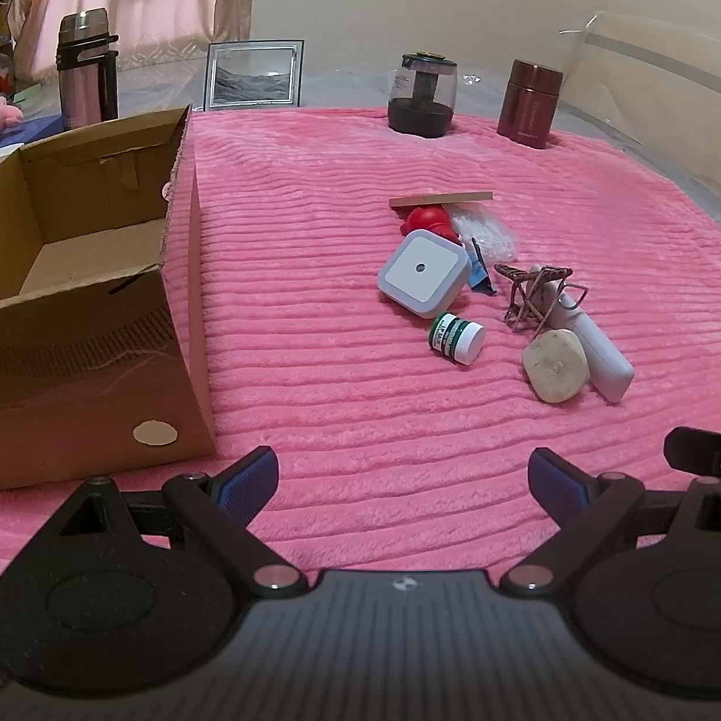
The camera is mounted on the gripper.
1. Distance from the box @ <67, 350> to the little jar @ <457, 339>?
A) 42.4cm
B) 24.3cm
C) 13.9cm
B
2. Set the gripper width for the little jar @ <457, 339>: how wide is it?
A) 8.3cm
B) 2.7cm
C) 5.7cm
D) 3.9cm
D
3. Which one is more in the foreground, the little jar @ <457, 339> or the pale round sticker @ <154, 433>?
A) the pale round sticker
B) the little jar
A
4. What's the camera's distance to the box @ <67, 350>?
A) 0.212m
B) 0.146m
B
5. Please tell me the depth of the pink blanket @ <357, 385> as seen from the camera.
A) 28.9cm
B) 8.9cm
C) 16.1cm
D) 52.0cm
A
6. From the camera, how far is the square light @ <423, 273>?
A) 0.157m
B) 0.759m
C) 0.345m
C
